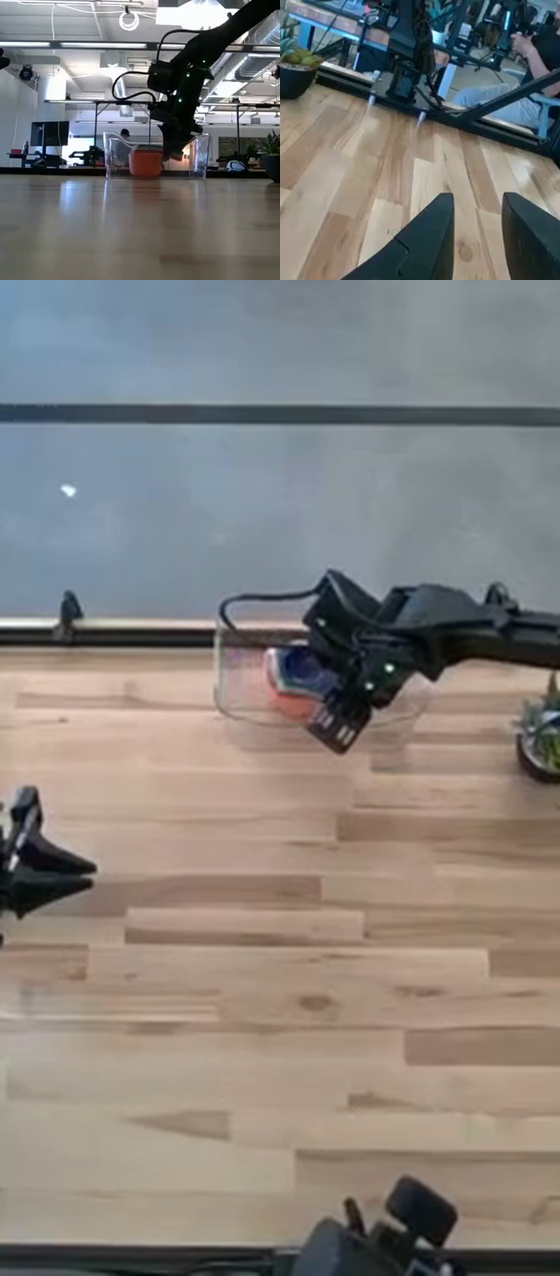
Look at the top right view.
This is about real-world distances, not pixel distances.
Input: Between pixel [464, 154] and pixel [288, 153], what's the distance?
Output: 30.9 centimeters
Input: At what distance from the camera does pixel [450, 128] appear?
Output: 76.0 centimeters
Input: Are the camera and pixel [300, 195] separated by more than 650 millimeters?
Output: No
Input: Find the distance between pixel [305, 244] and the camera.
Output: 33.1 centimeters
